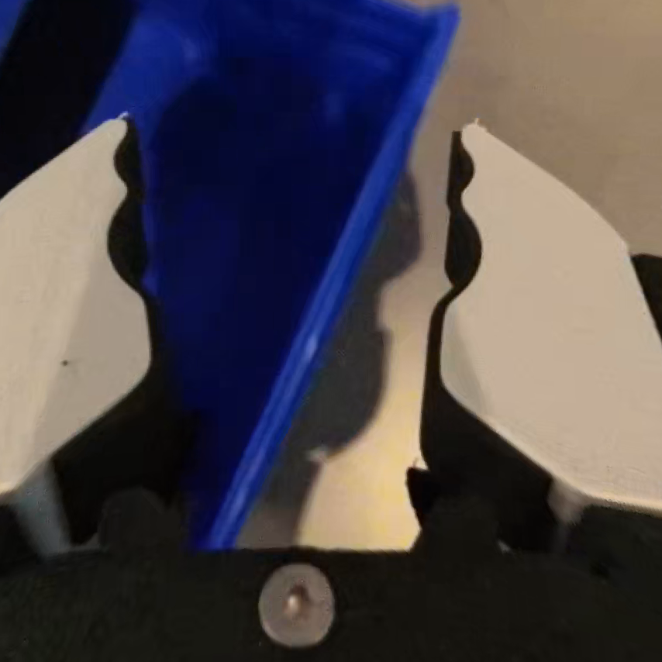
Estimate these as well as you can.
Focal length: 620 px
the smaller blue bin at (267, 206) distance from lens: 0.281 meters
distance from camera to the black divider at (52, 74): 0.234 meters
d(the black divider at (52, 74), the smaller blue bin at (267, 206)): 0.109 meters
